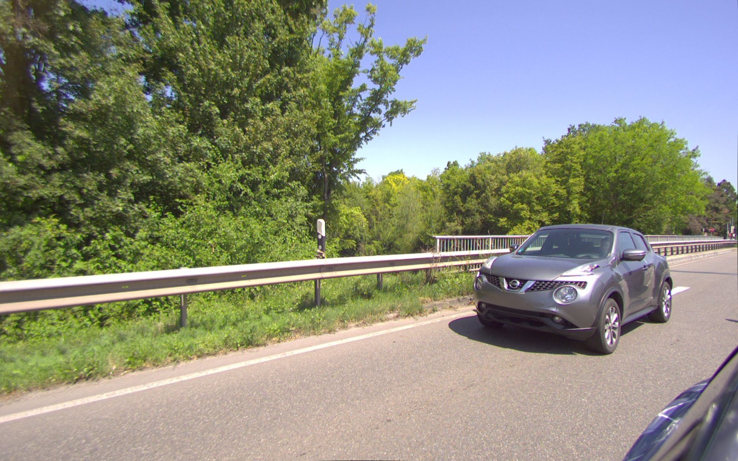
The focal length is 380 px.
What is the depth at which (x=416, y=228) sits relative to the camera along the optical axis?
52.5 meters

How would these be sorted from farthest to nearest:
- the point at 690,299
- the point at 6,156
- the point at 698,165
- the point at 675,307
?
the point at 698,165 > the point at 690,299 > the point at 675,307 > the point at 6,156

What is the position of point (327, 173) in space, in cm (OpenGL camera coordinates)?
(-162, 224, -1693)

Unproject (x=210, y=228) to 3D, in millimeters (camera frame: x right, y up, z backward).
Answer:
(-2829, -32, -7015)

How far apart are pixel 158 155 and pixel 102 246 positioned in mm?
1927

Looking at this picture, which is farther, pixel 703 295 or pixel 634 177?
pixel 634 177

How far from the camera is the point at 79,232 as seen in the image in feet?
20.2

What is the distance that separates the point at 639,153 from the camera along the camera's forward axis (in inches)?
1574

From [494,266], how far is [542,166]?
43209 millimetres

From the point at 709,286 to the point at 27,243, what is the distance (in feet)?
48.1

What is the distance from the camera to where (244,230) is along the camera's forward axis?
285 inches

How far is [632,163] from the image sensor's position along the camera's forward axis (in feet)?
139

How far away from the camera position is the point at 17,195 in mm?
5848

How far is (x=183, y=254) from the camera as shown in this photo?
22.0 ft

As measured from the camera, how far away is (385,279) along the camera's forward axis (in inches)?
315

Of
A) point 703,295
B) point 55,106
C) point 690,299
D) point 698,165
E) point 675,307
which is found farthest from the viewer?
point 698,165

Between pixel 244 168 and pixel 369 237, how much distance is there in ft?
181

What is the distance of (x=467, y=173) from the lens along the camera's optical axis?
55.5 m

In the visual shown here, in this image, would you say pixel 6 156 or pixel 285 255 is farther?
pixel 285 255

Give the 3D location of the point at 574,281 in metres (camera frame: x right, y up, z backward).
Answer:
(2.53, -0.64, -4.58)

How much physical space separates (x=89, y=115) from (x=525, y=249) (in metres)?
7.32

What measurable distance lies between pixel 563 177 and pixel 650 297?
41025 millimetres

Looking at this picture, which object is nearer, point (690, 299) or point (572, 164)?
point (690, 299)
